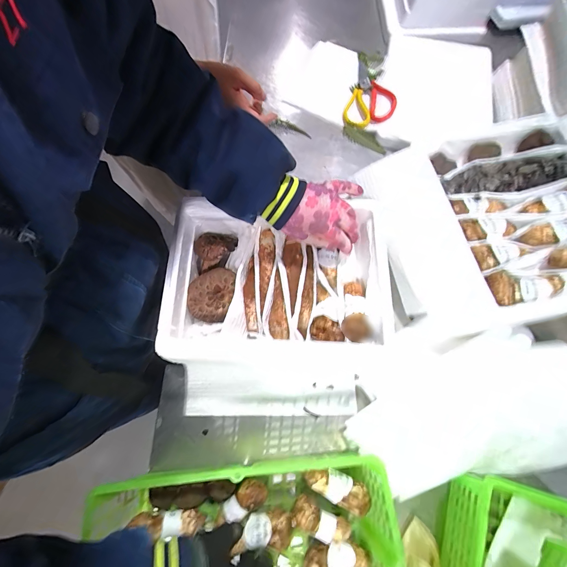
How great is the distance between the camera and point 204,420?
0.445 meters

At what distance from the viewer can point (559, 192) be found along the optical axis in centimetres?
41.0

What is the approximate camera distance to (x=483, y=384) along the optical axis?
0.429 metres

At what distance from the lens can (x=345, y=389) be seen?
45.8 cm

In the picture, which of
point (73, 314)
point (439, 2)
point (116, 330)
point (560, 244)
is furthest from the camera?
point (439, 2)

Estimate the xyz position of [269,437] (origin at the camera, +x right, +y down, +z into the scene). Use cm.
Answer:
(-2.2, 23.3, 43.9)

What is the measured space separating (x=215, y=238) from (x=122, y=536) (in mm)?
369

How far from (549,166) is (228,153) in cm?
45.6

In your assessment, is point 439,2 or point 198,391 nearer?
point 198,391

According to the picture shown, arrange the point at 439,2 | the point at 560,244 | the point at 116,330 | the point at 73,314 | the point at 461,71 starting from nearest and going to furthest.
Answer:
the point at 73,314, the point at 116,330, the point at 560,244, the point at 439,2, the point at 461,71

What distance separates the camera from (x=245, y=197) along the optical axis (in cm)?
34.4

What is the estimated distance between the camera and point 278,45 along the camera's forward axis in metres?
0.750

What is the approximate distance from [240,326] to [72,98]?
1.047 feet

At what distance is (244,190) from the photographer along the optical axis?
0.340 m

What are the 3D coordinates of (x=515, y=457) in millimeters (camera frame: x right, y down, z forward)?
(327, 245, 410)

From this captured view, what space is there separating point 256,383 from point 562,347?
0.465 m

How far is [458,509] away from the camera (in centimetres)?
38.4

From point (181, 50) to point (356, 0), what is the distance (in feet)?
2.028

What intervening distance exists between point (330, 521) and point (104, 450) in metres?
1.050

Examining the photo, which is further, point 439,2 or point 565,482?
point 439,2

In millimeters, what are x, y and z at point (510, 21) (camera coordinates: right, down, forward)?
(549, -633, 704)

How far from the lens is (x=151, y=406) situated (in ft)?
2.088

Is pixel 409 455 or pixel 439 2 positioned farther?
pixel 439 2
